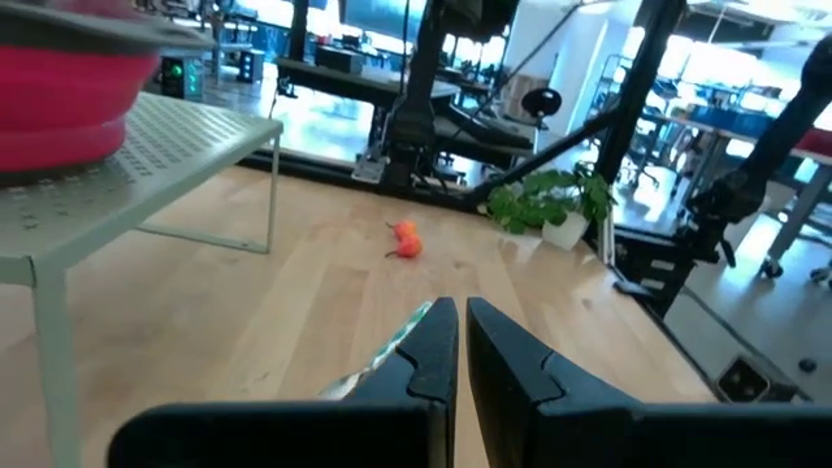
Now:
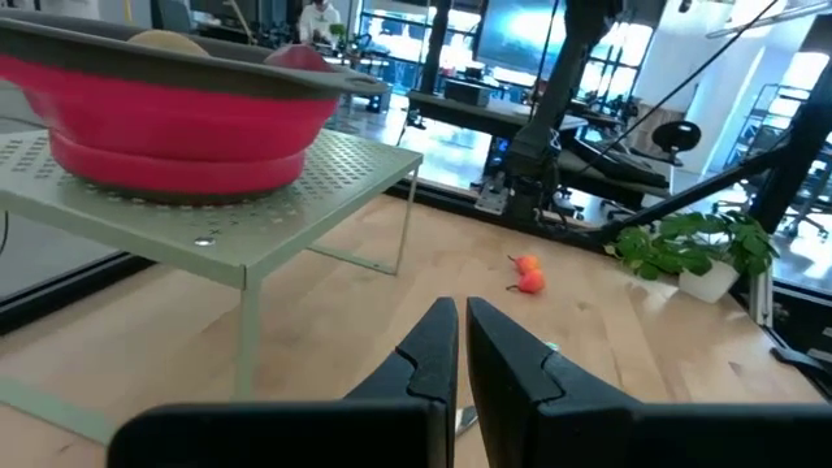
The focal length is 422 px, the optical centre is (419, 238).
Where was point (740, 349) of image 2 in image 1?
[590, 287]
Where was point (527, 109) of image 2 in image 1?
[398, 76]
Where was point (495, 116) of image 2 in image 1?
[369, 83]
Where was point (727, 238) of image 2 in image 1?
[578, 191]
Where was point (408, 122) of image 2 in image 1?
[279, 92]
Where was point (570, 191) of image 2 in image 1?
[452, 158]
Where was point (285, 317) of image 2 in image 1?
[136, 313]
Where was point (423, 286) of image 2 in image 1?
[298, 262]
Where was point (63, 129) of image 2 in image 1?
out of view
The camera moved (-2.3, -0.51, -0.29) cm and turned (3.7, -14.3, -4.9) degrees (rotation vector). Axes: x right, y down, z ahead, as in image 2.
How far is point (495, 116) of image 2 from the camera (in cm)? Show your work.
Same point in image 1: (369, 83)
Lens distortion: small
Without the rotation = (369, 83) rotated by (-3.7, 14.3, 4.9) degrees = (487, 113)
Shift in x = 487 - 495 = -8 px, too small to triangulate
Estimated depth ≈ 119.3 cm
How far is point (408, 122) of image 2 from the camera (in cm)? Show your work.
Same point in image 1: (279, 92)
Lens distortion: small
Without the rotation = (279, 92) rotated by (-3.7, 14.3, 4.9) degrees = (401, 121)
Shift in x = 401 - 408 = -7 px, too small to triangulate
Estimated depth ≈ 134.6 cm
